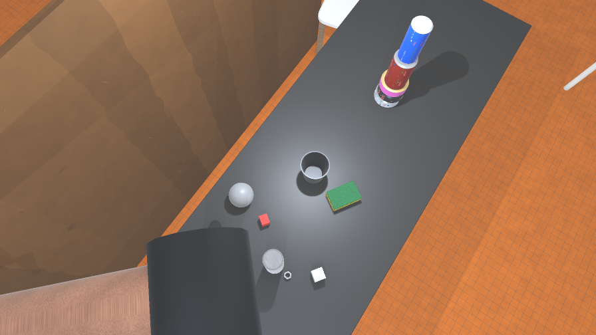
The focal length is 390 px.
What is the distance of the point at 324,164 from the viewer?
1.16m

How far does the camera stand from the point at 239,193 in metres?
1.10

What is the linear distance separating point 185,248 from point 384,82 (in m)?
0.96

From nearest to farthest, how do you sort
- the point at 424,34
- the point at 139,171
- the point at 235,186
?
the point at 424,34 < the point at 235,186 < the point at 139,171

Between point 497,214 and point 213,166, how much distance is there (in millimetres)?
1423

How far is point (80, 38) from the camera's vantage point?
0.84 m

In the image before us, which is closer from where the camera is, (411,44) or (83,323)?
(83,323)

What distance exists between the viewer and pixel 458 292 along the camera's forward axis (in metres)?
1.82

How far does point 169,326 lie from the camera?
346mm

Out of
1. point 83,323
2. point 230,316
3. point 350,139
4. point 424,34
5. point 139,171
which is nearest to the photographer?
point 230,316

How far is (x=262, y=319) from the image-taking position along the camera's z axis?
106.2cm

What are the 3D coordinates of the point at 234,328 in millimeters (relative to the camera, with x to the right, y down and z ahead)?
(-56, 143, 351)

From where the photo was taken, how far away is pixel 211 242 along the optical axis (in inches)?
14.55

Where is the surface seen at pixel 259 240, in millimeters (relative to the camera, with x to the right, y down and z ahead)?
(-111, 210, 1129)

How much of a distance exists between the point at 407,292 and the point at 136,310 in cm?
164.4

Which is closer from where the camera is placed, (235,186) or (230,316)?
(230,316)

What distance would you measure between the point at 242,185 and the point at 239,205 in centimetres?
5.7

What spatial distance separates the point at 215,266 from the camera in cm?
36.3

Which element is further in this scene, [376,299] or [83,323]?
[376,299]

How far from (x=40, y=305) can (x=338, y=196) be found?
825 mm

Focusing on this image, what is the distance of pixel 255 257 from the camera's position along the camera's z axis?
1113 millimetres

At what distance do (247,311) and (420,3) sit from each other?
1.36m

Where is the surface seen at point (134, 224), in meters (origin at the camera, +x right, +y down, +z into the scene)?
(-0.647, 0.228, 1.563)
